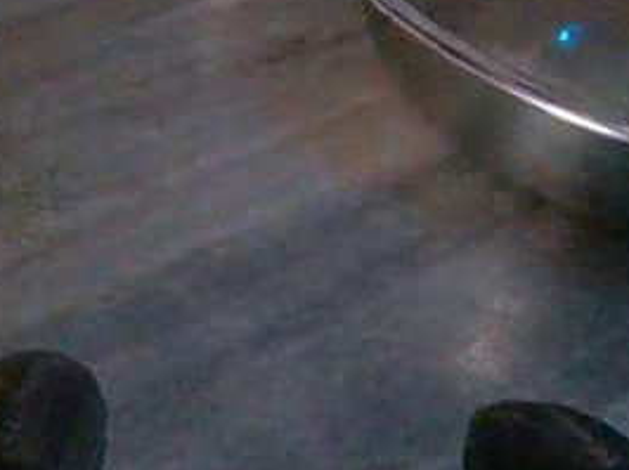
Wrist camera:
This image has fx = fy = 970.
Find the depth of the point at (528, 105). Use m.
Somewhere near 0.150 m.

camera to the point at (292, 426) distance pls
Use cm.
Close to 12.1 cm.

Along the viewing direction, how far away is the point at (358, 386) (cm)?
I'd say 12.8 cm.

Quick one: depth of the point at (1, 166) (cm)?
Approximately 15.5 cm.

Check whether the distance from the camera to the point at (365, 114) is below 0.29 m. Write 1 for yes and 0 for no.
1

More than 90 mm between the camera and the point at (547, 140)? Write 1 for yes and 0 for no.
1

